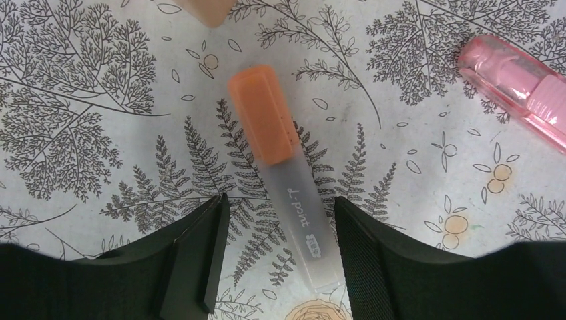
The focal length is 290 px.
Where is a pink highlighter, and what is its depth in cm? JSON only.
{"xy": [513, 79], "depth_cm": 13.2}
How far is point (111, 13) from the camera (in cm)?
13.9
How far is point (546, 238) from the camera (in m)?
0.157
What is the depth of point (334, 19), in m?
0.140
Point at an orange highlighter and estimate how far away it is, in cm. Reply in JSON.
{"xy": [256, 93], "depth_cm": 12.9}
